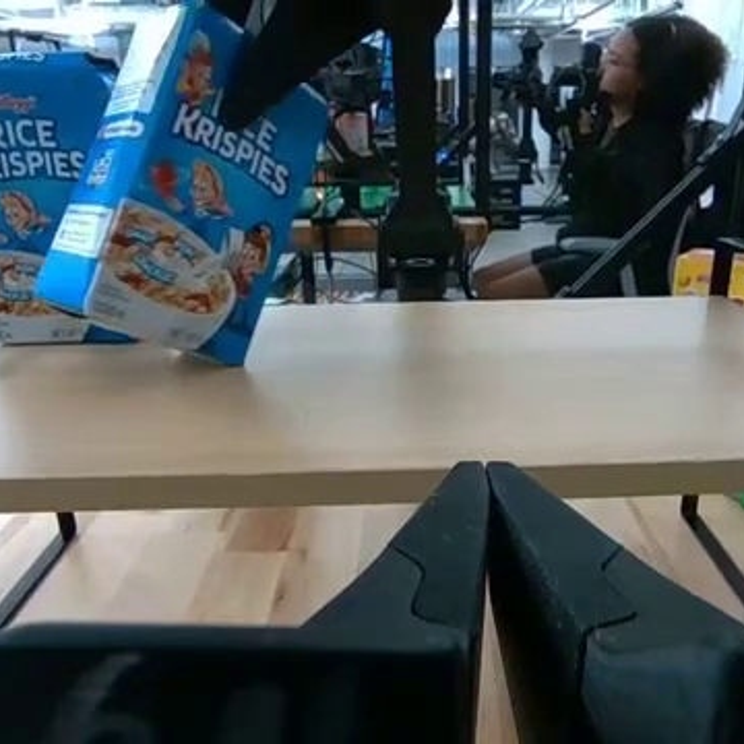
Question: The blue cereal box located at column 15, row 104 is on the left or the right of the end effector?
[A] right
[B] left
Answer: B

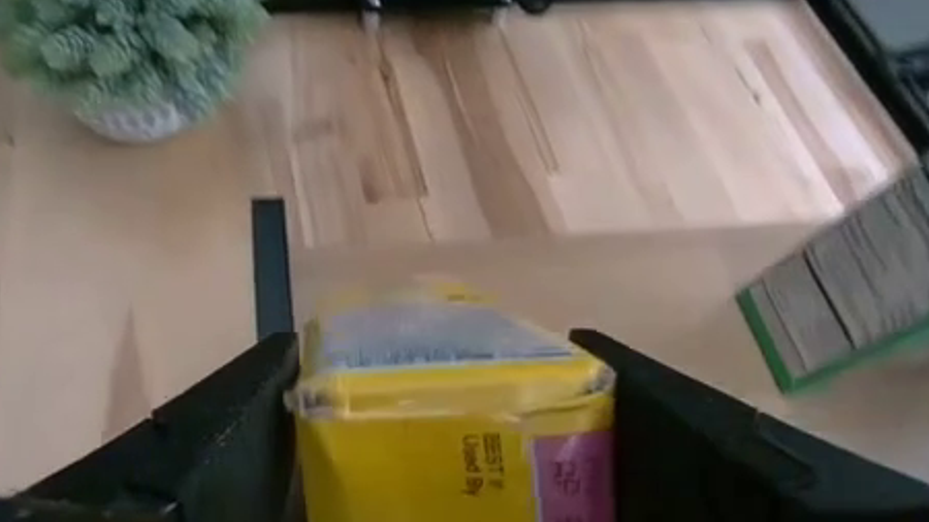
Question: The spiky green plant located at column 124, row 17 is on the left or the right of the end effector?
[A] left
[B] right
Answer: A

